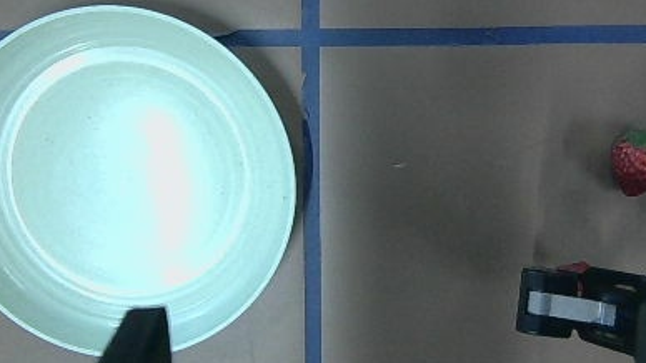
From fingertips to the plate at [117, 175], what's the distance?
12.5 inches
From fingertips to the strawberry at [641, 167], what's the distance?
11.5 inches
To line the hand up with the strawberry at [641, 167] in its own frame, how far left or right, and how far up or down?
right 5.5 inches, down 1.1 inches
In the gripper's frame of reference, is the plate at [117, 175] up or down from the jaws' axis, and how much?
down 1.6 inches
